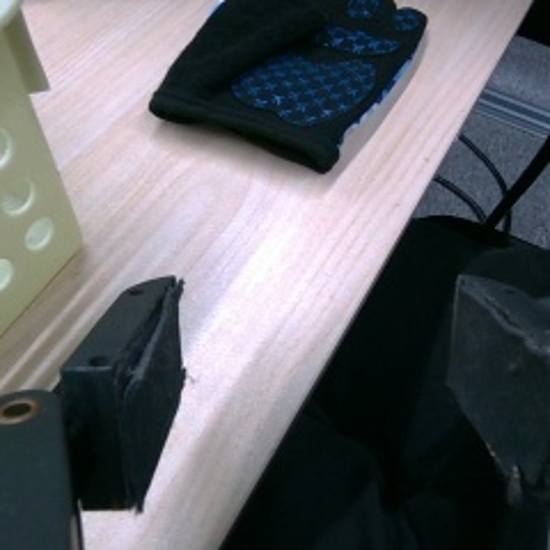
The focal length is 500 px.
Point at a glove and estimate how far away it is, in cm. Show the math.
Pixel: (285, 67)
Edge pixels: (198, 32), (383, 95)
Size in the image = √((383 - 198)² + (95 - 32)²) = 195 px
Physical size ≈ 7.5 cm
Distance = focal length · physical size / size in the image = 500 · 7.5 / 195 = 19.2 cm
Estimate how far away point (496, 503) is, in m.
0.220
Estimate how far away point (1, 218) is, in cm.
11.3
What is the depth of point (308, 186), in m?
0.170
